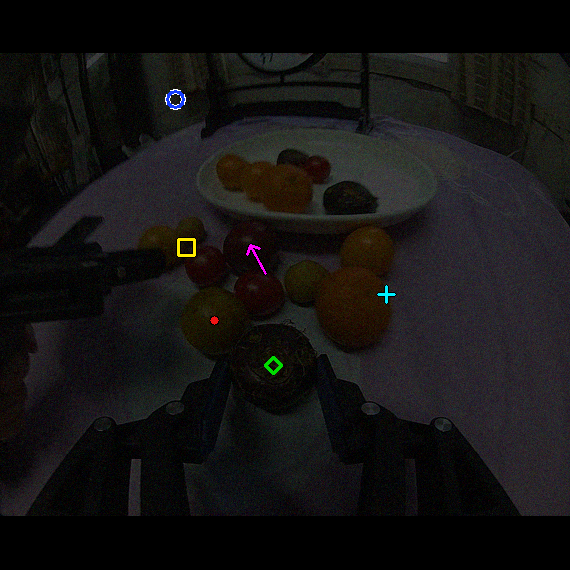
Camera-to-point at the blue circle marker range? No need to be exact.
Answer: 1081 millimetres
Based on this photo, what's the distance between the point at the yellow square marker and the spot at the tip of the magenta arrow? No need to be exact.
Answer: 83 millimetres
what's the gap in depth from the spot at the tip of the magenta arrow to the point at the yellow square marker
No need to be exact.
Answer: 51 millimetres
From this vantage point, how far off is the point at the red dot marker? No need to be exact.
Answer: 121 millimetres
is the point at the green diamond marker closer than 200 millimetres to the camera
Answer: yep
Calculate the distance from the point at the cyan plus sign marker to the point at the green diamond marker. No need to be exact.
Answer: 72 millimetres
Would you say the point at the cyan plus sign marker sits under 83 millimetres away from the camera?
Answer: nope
